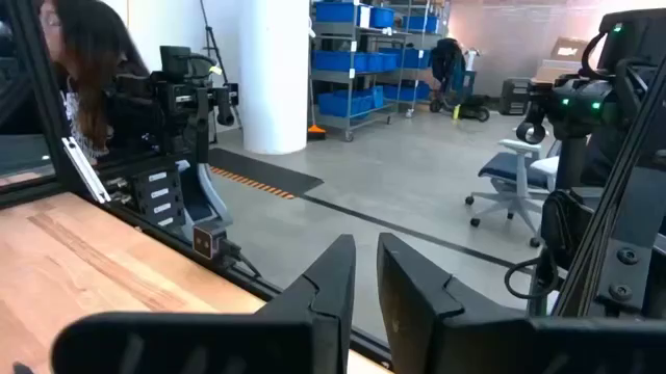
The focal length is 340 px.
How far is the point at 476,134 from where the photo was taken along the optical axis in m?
4.638

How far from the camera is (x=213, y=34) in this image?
3.615 meters

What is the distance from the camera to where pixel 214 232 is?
1.617 feet

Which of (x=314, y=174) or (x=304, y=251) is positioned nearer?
(x=304, y=251)

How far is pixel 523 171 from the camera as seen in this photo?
2.107 m

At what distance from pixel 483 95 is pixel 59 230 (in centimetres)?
471.4

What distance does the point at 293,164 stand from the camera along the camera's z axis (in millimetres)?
3329

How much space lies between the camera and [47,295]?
429 mm

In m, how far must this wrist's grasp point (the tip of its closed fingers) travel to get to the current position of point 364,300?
1.615

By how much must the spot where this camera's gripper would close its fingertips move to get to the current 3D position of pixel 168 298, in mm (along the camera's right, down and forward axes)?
(-230, 123, 329)

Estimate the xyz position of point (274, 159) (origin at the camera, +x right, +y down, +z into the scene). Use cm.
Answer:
(-62.9, -31.5, 343.2)

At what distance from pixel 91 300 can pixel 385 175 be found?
9.379ft

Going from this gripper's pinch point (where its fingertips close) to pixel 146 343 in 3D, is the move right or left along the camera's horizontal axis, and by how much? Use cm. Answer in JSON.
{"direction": "left", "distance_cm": 3.0}

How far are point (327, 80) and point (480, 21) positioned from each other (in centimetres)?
207.6

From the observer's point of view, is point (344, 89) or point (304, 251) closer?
point (304, 251)

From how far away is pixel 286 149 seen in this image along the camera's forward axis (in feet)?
11.911

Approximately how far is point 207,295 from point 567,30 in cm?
479.8

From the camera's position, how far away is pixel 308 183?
290.5cm

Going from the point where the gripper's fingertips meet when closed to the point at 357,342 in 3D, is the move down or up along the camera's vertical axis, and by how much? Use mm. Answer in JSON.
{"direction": "down", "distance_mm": 158}

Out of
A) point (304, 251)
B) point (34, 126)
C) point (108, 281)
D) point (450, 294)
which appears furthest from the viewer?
point (304, 251)

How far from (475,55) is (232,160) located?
329.4 cm

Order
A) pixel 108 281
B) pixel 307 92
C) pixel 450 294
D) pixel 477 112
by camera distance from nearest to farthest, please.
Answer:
pixel 450 294 < pixel 108 281 < pixel 307 92 < pixel 477 112

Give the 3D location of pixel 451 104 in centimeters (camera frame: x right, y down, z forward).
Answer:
(156.6, -117.2, 457.3)

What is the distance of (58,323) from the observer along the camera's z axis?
0.390 meters

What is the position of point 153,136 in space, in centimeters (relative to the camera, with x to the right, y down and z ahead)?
(-48.7, -14.4, 89.2)

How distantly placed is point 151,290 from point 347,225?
6.130 ft

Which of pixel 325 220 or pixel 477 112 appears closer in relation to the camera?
pixel 325 220
